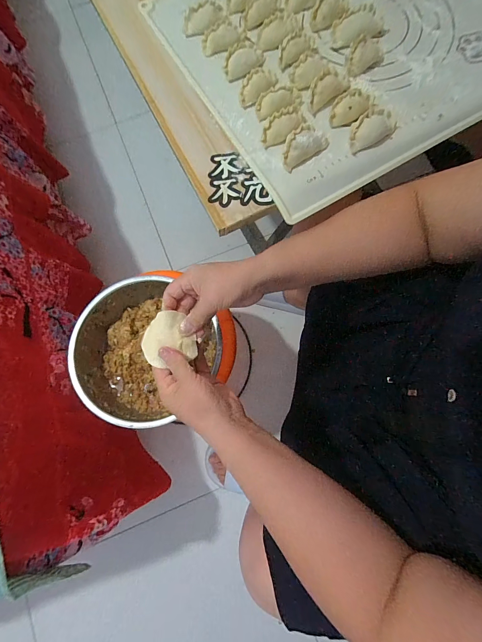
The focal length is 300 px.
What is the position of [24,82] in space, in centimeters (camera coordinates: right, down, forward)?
(-67.4, -74.3, 93.4)

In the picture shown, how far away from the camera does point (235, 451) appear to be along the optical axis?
0.294 meters

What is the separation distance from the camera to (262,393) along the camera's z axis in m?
0.824

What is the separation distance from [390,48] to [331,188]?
0.701ft

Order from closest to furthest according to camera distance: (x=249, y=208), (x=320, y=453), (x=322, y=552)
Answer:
(x=322, y=552) → (x=249, y=208) → (x=320, y=453)

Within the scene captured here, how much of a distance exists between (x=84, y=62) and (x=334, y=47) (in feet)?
3.761

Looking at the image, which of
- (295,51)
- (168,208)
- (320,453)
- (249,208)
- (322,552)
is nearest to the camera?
(322,552)

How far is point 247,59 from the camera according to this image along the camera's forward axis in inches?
14.70

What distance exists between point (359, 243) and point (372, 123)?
0.139 meters

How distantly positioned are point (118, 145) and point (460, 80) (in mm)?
1037

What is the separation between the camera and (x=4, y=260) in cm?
52.0

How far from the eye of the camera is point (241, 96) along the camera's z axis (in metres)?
0.365

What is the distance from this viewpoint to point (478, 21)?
385mm

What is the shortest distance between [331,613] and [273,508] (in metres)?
0.086

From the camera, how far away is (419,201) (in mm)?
313

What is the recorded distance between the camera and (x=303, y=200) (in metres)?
0.340

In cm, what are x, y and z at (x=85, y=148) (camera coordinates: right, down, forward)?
(-54.5, -60.7, 105.1)

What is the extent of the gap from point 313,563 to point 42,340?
1.749 ft

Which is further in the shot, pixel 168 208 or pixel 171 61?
pixel 168 208

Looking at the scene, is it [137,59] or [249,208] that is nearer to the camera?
[249,208]

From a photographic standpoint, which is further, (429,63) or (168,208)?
(168,208)

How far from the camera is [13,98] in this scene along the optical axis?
31.17 inches

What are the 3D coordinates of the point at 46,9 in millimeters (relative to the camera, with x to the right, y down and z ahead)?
(-738, -1181, 1136)
